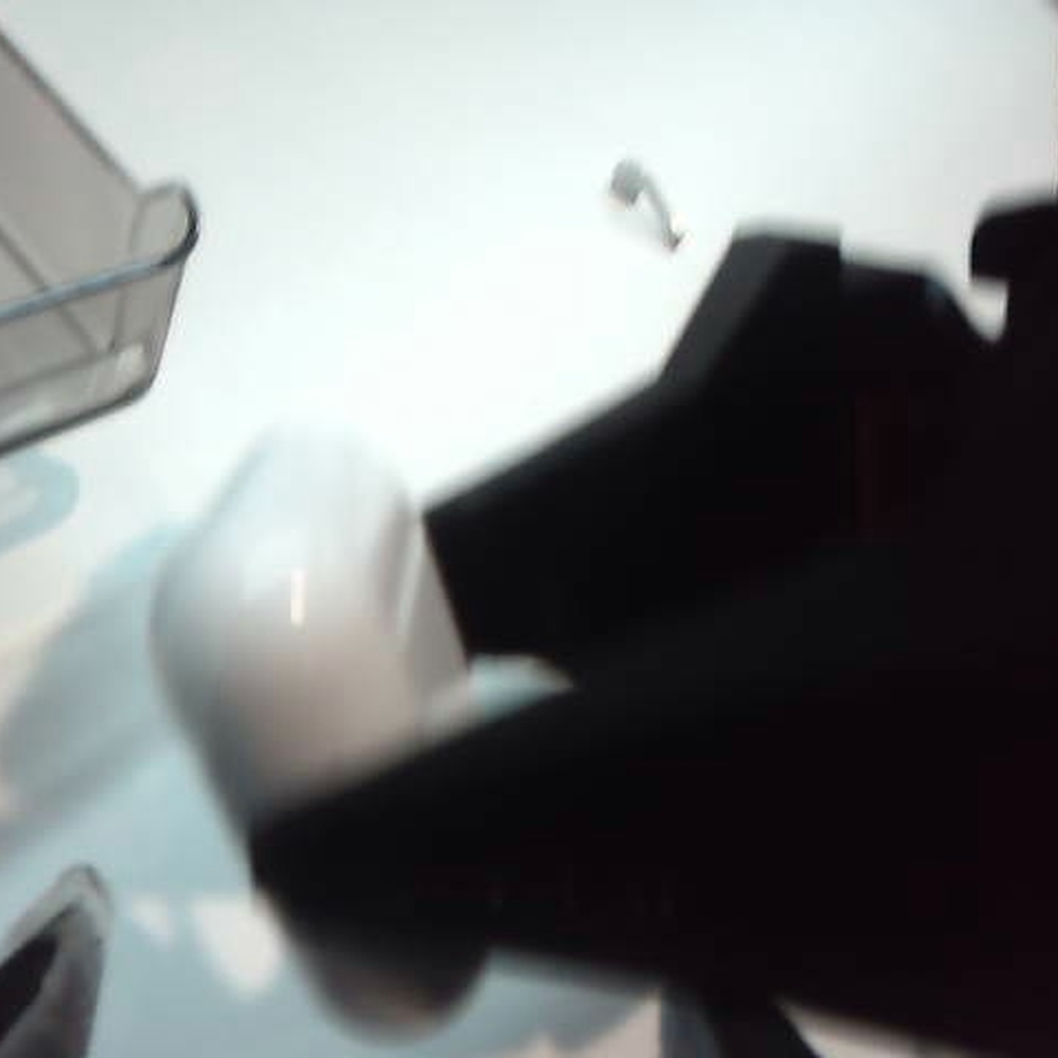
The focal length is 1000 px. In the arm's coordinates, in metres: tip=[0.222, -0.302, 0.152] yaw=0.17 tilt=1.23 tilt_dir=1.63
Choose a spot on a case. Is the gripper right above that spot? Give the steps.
Case: pixel (307, 640)
Spot straight below the gripper: (370, 932)
Error right in the image ≈ -0.014 m
Error up in the image ≈ 0.011 m
Image right, in the arm's axes = (cos(yaw), sin(yaw)) = (cos(0.17), sin(0.17)) = (0.986, 0.169)
Image up, in the arm's axes = (-sin(yaw), cos(yaw)) = (-0.169, 0.986)
Move = error right × image right + error up × image up = -0.014 × (0.986, 0.169) + 0.011 × (-0.169, 0.986) = (-0.016, 0.008) m
Goal = tip + move = (0.222, -0.302) + (-0.016, 0.008) = (0.206, -0.294) m
Distance to move = √((-0.016)² + 0.008²) = 0.018 m
Lined up (within 0.02 m)? 0.018 < 0.02, so yes
